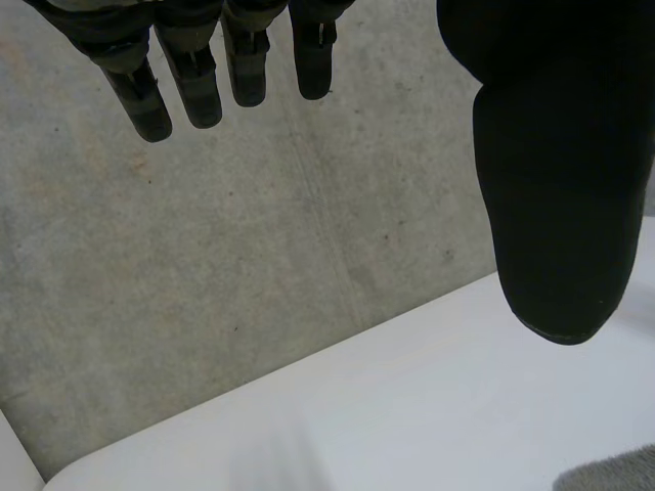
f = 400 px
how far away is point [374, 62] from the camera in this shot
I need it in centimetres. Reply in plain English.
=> Point [374, 62] has a depth from the camera of 68.4 cm.
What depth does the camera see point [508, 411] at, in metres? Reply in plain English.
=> Relative to the camera, point [508, 411] sits at a depth of 0.487 m.
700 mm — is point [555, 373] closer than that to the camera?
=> yes
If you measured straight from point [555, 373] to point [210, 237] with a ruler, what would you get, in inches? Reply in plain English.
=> Point [210, 237] lies at a distance from point [555, 373] of about 21.3 in.
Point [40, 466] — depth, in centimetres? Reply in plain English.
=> The camera is separated from point [40, 466] by 62.5 cm.
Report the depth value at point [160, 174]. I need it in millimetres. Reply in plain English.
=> Point [160, 174] appears at a camera distance of 618 mm.
